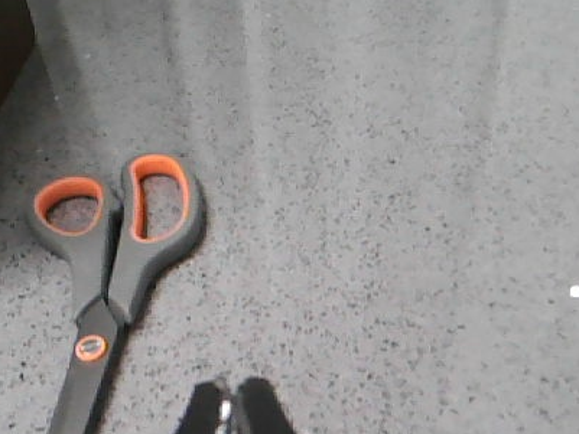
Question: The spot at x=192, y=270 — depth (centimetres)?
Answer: Roughly 29 centimetres.

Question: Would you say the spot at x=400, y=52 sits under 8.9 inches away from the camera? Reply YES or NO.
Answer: NO

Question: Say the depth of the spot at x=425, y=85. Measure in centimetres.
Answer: Approximately 39 centimetres.

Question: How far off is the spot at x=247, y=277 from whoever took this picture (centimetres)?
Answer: 28 centimetres or so.

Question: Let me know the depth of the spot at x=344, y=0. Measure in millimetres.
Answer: The spot at x=344, y=0 sits about 485 millimetres away.

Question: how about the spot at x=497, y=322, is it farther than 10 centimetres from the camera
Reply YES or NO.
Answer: YES

